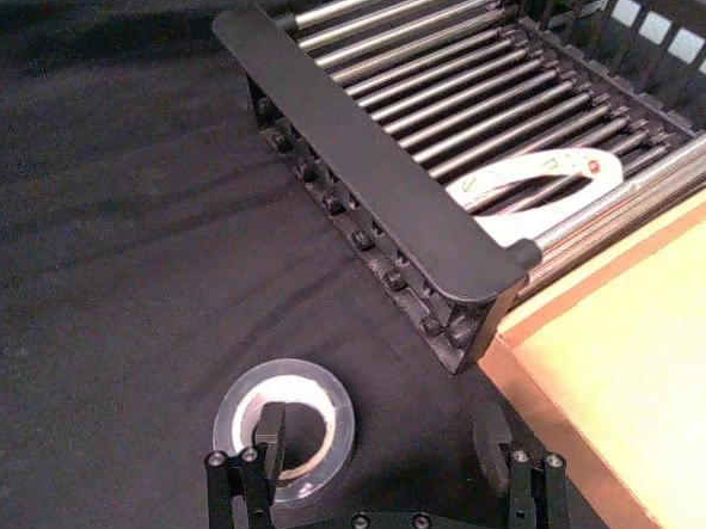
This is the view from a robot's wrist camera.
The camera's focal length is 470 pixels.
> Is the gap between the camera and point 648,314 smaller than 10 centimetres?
No.
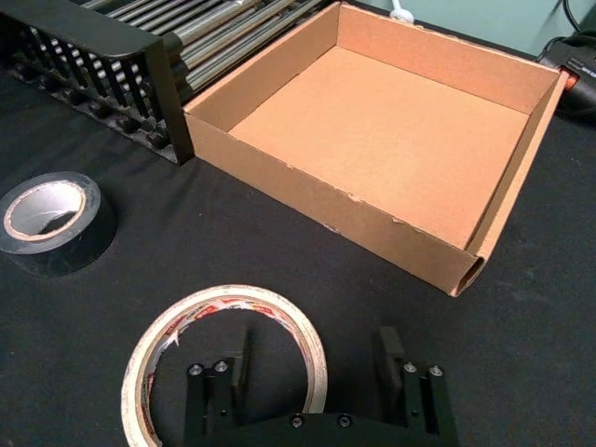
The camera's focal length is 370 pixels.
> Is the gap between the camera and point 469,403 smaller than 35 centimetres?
Yes.
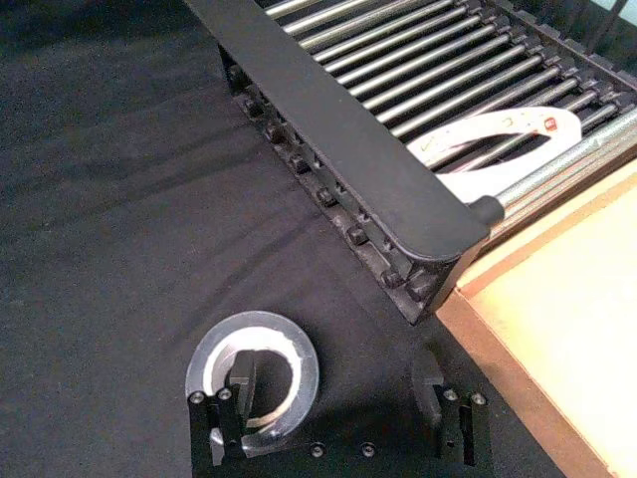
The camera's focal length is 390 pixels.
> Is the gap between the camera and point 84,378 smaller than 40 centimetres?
Yes.
